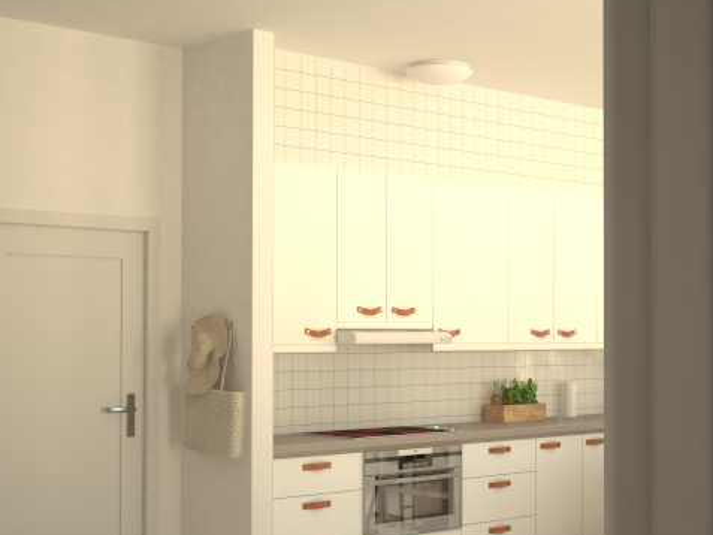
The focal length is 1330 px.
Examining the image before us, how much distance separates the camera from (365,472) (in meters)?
6.72

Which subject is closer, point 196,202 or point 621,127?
point 621,127

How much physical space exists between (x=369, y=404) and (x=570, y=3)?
9.02ft

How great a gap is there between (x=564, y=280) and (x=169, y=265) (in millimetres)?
2593

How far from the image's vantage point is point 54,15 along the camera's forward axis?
6.18 m

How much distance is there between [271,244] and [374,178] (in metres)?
1.00

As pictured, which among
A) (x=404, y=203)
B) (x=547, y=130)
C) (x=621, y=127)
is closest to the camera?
(x=621, y=127)

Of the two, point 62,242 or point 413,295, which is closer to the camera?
point 62,242

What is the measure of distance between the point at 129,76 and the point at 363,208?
1376 millimetres

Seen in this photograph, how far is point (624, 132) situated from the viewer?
134 cm

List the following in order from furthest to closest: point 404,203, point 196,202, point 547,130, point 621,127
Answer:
point 547,130 > point 404,203 > point 196,202 > point 621,127

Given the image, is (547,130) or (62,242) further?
(547,130)

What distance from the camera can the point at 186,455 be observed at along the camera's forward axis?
21.9 ft

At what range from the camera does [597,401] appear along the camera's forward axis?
875cm

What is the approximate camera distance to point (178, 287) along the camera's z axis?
675cm

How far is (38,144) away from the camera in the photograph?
6.31 metres

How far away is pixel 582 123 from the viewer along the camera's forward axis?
826 centimetres

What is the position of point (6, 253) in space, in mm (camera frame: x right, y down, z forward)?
(-1582, -61, 6232)

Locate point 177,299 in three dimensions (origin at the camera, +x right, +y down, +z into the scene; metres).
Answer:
(-0.89, 0.16, 6.74)

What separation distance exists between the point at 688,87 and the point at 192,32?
5.42m

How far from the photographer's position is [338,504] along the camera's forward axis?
663cm

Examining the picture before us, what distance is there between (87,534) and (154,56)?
2.35 metres

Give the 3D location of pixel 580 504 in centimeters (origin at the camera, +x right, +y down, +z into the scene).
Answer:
(133, 141, 778)
